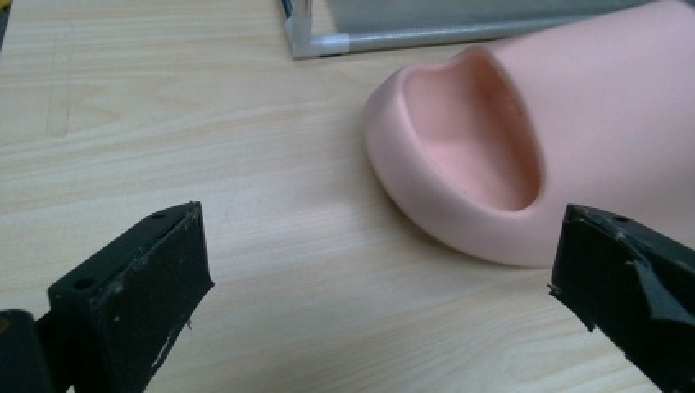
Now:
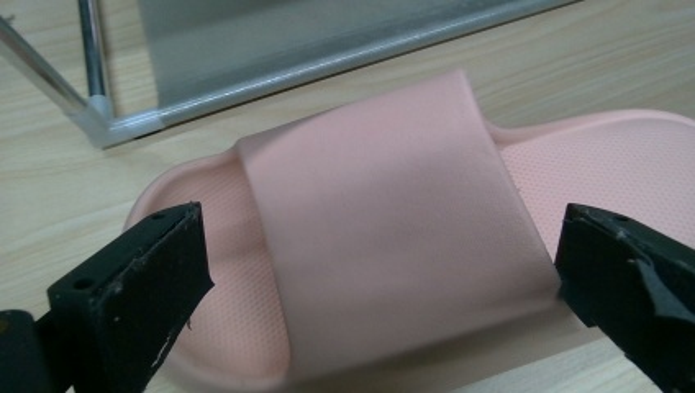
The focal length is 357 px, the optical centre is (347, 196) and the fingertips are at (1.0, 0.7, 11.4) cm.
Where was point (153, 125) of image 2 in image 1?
[343, 47]
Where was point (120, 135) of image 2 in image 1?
[316, 49]
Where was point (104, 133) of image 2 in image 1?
[306, 44]
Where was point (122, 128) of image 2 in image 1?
[318, 44]
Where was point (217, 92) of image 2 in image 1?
[394, 32]
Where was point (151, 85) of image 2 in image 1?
[329, 22]
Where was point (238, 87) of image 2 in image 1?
[411, 32]
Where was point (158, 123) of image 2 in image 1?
[346, 47]
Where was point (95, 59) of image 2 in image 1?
out of view
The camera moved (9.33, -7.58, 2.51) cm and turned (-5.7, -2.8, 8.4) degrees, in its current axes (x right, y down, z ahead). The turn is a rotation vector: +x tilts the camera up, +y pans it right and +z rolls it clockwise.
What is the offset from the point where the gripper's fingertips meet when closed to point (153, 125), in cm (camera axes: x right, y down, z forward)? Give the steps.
In image 1: (343, 47)
Lens distortion: small
Without the rotation = (343, 47) rotated by (5.7, 2.8, -8.4) degrees = (335, 5)
Disparity in x = 335 - 153 = 182 px
Pixels from centre = 335 - 347 = -12 px
Depth = (focal length * move right - pixels from centre * move ahead) / disparity = (357 * 9.33 - (-12) * 2.51) / 182 = (3330.81 - (-30.12)) / 182 = 3360.93 / 182 = 18.5 cm
Right of the camera = (x - centre x) * depth / focal length = (153 - 347) * 18.5 / 357 = -10.1 cm
Down from the camera = (y - centre y) * depth / focal length = (125 - 196) * 18.5 / 357 = -3.7 cm
Offset = (right, down, depth) - fingertips = (-10.1, -3.7, 18.5) - (1.0, 0.7, 11.4) = (-11.1, -4.4, 7.1) cm
Between the fingers? no
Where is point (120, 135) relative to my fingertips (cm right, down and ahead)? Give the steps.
In image 1: (316, 49)
Lens distortion: small
Without the rotation = (316, 49) rotated by (5.7, 2.8, -8.4) degrees = (308, 12)
Disparity in x = 308 - 120 = 188 px
Pixels from centre = 308 - 347 = -39 px
Depth = (focal length * move right - pixels from centre * move ahead) / disparity = (357 * 9.33 - (-39) * 2.51) / 188 = (3330.81 - (-97.89)) / 188 = 3428.7 / 188 = 18.2 cm
Right of the camera: about -11.7 cm
Down from the camera: about -3.2 cm
Offset = (right, down, depth) - fingertips = (-11.7, -3.2, 18.2) - (1.0, 0.7, 11.4) = (-12.7, -3.9, 6.8) cm
Between the fingers? no
